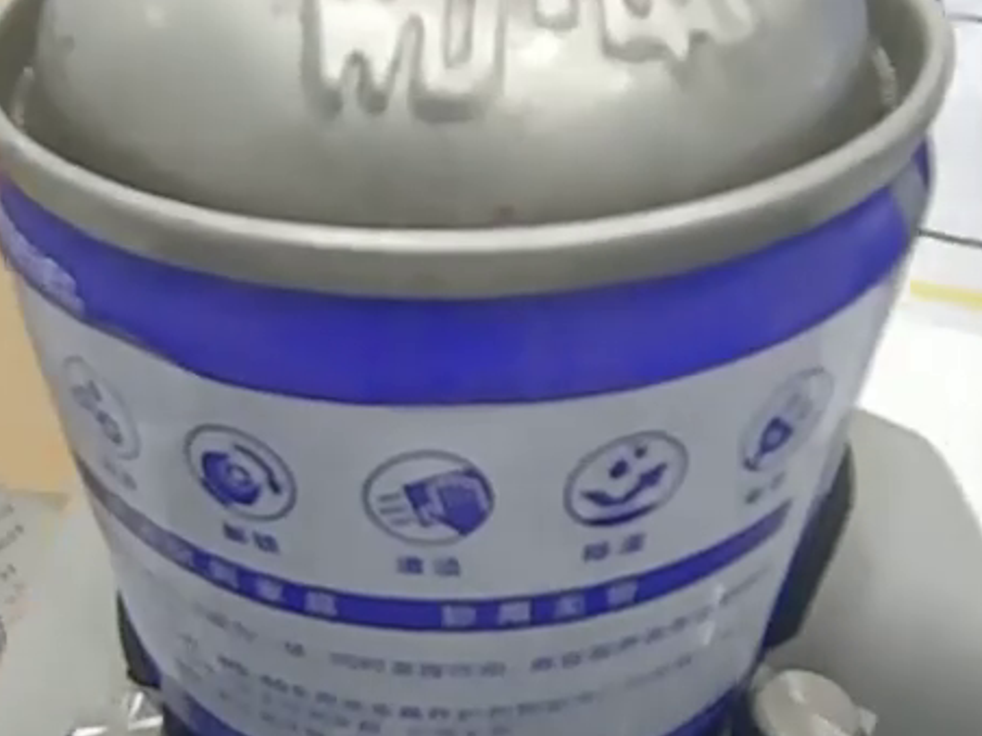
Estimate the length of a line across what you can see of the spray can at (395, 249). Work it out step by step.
True size: about 5.4 cm
Edges: (5, 249), (907, 249)
Size in the image = 907 - 5 = 902 px
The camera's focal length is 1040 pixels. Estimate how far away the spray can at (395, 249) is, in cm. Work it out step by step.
Distance = focal length * true size / size in the image = 1040 * 5.4 / 902 = 6.2 cm
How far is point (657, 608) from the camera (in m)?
0.070
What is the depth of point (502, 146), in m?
0.052
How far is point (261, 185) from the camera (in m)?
0.054
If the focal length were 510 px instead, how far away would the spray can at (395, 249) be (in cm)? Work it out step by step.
Distance = focal length * true size / size in the image = 510 * 5.4 / 902 = 3.1 cm
